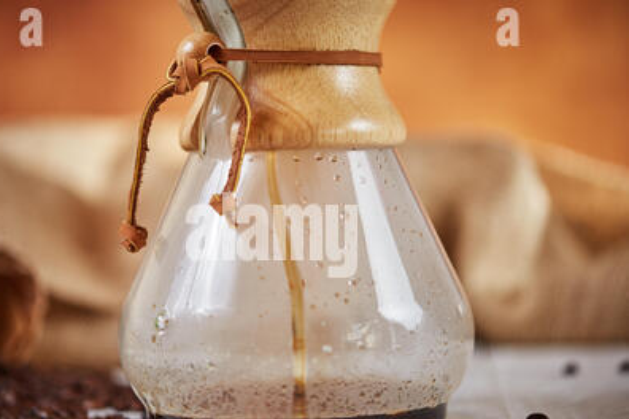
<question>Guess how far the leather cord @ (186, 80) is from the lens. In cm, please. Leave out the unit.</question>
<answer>58.5</answer>
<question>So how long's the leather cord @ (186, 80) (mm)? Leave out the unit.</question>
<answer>112</answer>
